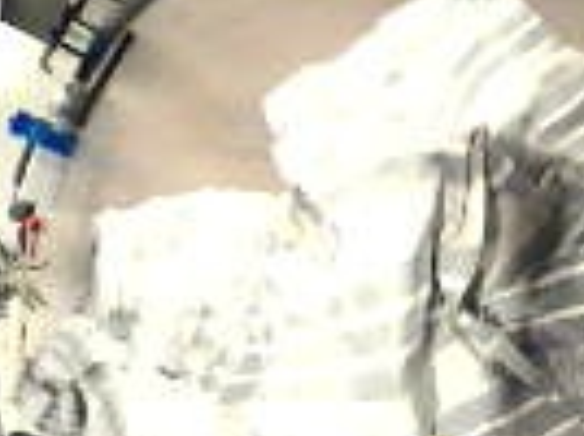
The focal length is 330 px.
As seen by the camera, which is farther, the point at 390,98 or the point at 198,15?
the point at 198,15

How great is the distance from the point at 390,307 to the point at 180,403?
0.630ft

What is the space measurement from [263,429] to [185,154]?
284mm

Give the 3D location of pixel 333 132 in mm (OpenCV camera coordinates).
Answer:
(22, -50, 194)

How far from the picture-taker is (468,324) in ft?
0.292

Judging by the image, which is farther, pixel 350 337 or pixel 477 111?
pixel 477 111

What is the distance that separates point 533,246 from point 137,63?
0.867 meters

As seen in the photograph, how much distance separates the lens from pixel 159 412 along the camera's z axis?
0.229 m

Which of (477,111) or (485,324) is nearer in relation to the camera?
(485,324)

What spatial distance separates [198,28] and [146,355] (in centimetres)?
48.8

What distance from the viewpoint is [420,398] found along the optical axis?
8.6 cm

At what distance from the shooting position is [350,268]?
0.347 feet

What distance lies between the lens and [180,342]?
0.228 m

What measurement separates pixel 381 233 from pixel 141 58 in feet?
2.692

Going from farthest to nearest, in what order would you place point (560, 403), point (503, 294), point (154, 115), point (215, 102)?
point (154, 115) → point (215, 102) → point (503, 294) → point (560, 403)

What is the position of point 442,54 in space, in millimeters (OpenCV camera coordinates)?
(81, -101, 175)

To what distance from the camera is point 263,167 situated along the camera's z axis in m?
0.250

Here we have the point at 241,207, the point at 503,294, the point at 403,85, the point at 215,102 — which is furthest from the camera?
the point at 215,102

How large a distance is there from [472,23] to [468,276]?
0.548 ft

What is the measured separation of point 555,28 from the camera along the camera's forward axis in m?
0.139

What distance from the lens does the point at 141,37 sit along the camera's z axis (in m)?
0.882

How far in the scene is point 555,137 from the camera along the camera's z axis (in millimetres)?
118

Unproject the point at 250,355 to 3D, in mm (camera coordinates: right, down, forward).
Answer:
(-23, 65, 154)
